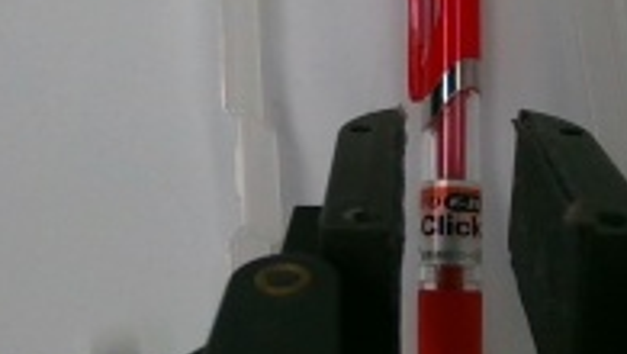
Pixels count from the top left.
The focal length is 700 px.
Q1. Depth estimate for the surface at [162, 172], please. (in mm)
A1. 149 millimetres

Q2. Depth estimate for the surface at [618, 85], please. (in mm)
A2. 133 millimetres

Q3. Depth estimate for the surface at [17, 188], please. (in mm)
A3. 155 millimetres

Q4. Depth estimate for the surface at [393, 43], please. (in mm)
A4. 143 millimetres

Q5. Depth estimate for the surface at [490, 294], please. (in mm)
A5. 131 millimetres

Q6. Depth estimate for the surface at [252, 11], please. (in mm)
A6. 150 millimetres

